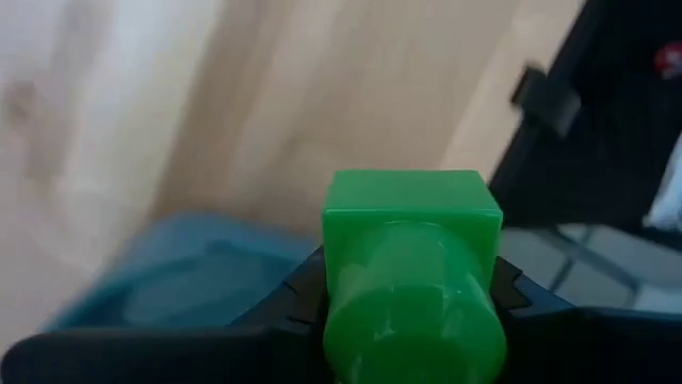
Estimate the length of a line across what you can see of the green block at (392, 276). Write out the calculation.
Real size ≈ 3.4 cm
Edge pixels: (326, 276), (492, 276)
Size in pixels = 492 - 326 = 166 px
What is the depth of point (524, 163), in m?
0.24
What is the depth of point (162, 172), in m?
0.16
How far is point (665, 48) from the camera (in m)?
0.52
